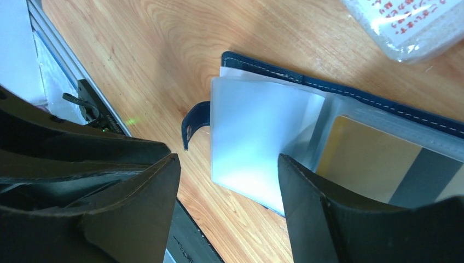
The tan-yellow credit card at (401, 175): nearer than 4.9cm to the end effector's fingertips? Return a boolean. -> false
